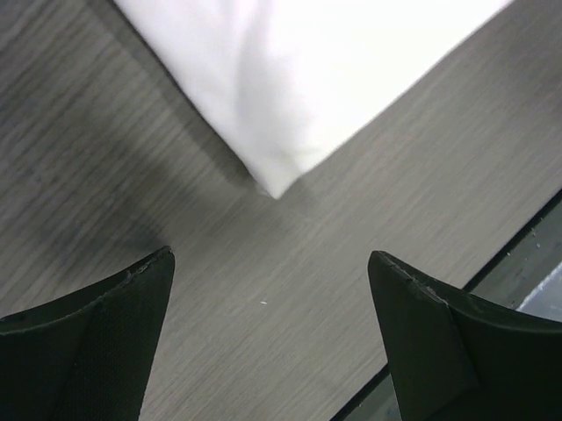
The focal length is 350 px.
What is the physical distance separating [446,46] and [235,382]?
0.714 ft

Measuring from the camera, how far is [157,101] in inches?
4.83

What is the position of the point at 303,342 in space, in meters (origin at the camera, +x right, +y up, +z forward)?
(0.015, -0.088, 0.234)

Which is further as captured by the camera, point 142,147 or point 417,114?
point 417,114

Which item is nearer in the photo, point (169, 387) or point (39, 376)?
point (39, 376)

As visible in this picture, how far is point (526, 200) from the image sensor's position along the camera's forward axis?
0.286 metres

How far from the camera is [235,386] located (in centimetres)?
22.2

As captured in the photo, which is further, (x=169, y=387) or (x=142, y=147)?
(x=169, y=387)

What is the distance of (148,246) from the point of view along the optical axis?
14.8 centimetres

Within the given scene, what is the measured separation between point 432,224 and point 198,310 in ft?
0.543

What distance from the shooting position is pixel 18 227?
12.1 centimetres

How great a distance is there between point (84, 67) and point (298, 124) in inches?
2.87

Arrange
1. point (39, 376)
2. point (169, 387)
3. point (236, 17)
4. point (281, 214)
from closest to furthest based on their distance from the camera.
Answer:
point (39, 376) → point (236, 17) → point (281, 214) → point (169, 387)

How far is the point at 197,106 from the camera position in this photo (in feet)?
0.385

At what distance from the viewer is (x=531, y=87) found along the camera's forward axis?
0.219 metres

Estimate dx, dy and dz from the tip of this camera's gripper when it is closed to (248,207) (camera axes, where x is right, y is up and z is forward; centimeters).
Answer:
(-1.2, 2.1, 1.3)

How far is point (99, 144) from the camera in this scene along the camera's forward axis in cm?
12.1

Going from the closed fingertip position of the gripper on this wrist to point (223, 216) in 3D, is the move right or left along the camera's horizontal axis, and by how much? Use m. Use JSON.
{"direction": "left", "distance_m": 0.023}

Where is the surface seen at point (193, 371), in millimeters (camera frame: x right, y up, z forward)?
(-51, -92, 197)

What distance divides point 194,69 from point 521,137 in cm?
23.6

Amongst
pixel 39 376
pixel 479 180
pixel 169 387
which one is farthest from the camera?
pixel 479 180

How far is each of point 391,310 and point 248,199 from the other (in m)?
0.078

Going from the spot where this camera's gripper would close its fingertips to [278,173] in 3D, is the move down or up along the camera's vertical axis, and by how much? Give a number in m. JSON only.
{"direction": "up", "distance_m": 0.034}

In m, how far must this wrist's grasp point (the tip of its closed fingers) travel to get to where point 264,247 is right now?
0.029

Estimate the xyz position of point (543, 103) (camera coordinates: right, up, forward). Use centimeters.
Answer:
(17.9, 7.4, 23.3)

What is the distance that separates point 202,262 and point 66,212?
6.2cm

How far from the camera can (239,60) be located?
0.364 ft
